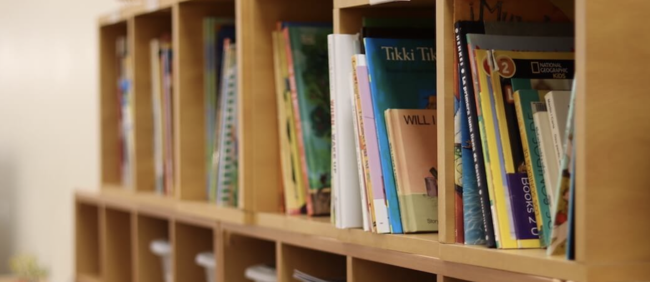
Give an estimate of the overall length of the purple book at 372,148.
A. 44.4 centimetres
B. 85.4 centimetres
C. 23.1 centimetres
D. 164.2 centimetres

C

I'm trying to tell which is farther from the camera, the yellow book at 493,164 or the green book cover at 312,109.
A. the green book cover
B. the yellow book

A

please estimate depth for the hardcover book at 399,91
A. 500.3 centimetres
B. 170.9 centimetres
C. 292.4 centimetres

B

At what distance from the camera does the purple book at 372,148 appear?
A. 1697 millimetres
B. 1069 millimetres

A

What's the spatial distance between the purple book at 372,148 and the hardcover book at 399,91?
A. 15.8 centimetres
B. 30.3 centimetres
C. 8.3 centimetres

C

